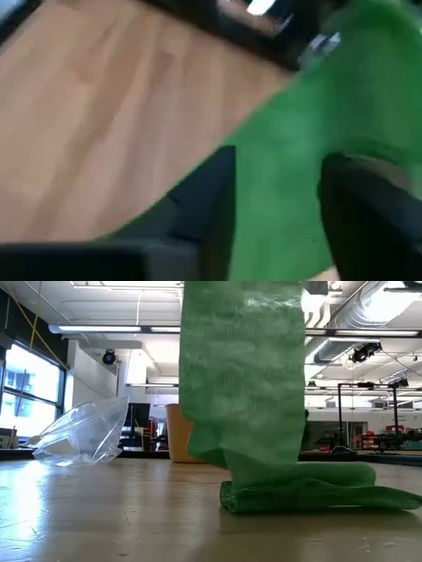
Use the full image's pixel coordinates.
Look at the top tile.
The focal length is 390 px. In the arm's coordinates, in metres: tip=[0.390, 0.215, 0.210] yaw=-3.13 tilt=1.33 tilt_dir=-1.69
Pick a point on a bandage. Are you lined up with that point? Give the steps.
Bandage: at (355, 106)
Going straight down, the gripper lands at: (247, 197)
Error right in the picture ≈ 0.014 m
Error up in the picture ≈ 0.011 m
Picture right, in the arm's axes = (cos(yaw), sin(yaw)) = (cos(-3.13), sin(-3.13)) = (-1.000, -0.012)
Picture up, in the arm's axes = (-sin(yaw), cos(yaw)) = (0.012, -1.000)
Move = error right × picture right + error up × picture up = 0.014 × (-1.000, -0.012) + 0.011 × (0.012, -1.000) = (-0.014, -0.011) m
Goal = tip + move = (0.390, 0.215) + (-0.014, -0.011) = (0.376, 0.204) m
Distance to move = √((-0.014)² + (-0.011)²) = 0.018 m
Lined up (within 0.02 m)? 0.018 < 0.02, so yes
